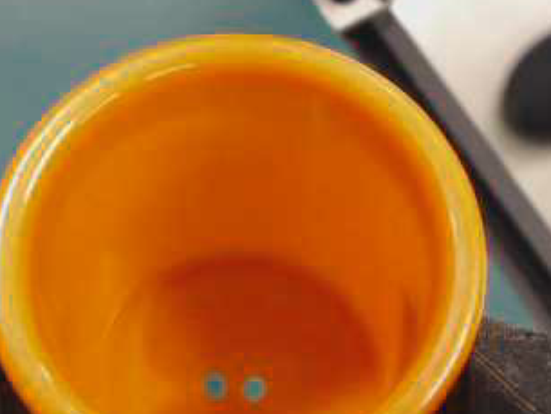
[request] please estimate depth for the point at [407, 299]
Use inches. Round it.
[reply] 6
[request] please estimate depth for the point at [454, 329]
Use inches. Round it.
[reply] 5
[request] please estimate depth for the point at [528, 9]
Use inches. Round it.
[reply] 48
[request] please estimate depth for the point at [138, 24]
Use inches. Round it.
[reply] 10
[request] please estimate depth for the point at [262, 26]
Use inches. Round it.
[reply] 10
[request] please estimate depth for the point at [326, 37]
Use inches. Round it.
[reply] 10
